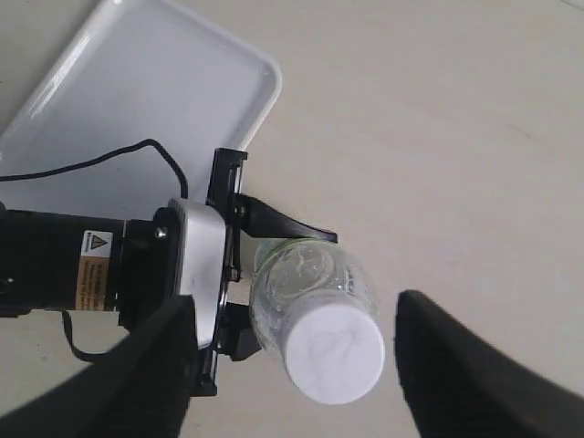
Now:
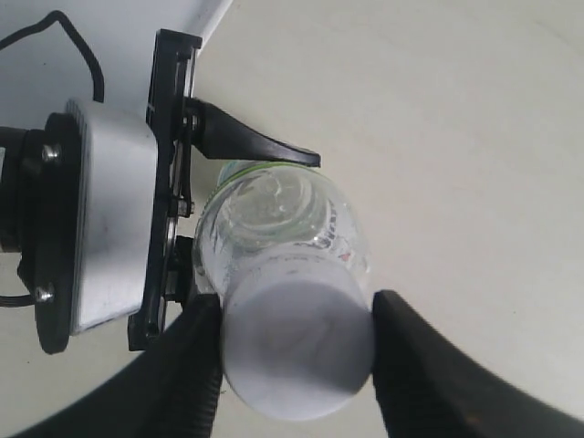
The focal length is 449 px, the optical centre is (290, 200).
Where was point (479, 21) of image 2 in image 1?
[459, 124]
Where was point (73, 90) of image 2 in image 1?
[142, 190]
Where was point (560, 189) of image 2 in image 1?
[545, 257]
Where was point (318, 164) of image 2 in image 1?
[335, 241]
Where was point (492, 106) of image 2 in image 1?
[477, 189]
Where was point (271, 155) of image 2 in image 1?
[299, 234]
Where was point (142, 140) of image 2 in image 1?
[217, 223]
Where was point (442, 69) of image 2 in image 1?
[432, 162]
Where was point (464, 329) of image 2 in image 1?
hidden
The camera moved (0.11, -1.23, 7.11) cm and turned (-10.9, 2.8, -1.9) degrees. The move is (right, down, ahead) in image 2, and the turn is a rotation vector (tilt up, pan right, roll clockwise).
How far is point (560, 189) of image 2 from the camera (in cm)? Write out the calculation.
Same point in image 1: (545, 257)
Lens distortion: small
With the camera's turn undone = (545, 257) rotated by (10.9, -2.8, 1.9) degrees = (514, 179)
Shift in x = 514 - 560 = -46 px
Pixels from centre = 514 - 290 = 224 px
Depth = (focal length * move right - pixels from centre * move ahead) / shift = (449 * 0.11 - 224 * 7.11) / (-46) = (49.39 - 1592.64) / (-46) = -1543.25 / (-46) = 33.5 cm
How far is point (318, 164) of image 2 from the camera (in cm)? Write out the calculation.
Same point in image 1: (335, 241)
Lens distortion: small
With the camera's turn undone = (335, 241) rotated by (10.9, -2.8, 1.9) degrees = (313, 156)
Shift in y = 156 - 164 = -8 px, too small to triangulate
Estimated depth: about 24.9 cm
